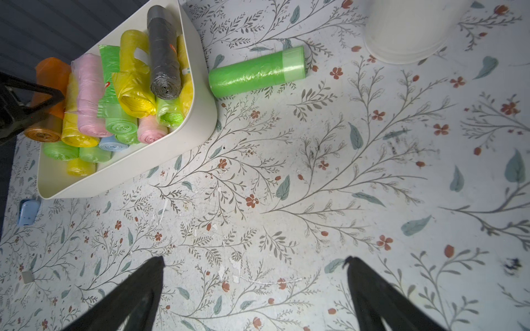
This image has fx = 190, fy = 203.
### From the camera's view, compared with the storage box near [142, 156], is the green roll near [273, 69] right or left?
right

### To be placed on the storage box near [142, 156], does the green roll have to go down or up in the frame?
down

